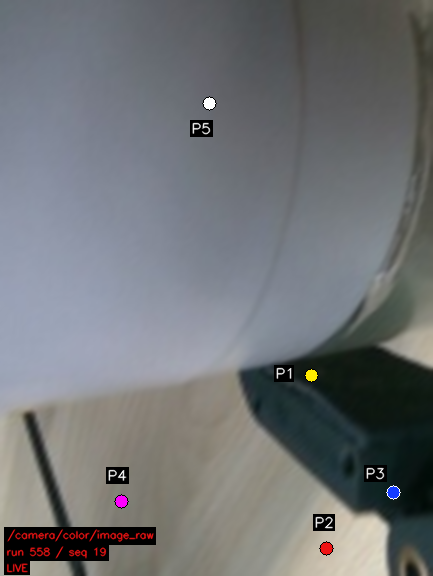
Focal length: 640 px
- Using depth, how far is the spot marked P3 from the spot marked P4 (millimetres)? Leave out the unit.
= 410
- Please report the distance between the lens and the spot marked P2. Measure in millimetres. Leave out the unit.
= 274
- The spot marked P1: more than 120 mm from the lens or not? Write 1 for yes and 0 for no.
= 0
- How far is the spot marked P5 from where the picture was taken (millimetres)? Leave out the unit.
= 52
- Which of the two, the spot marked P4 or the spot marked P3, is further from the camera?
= spot marked P4
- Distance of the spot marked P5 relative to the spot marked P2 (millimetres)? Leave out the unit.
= 256
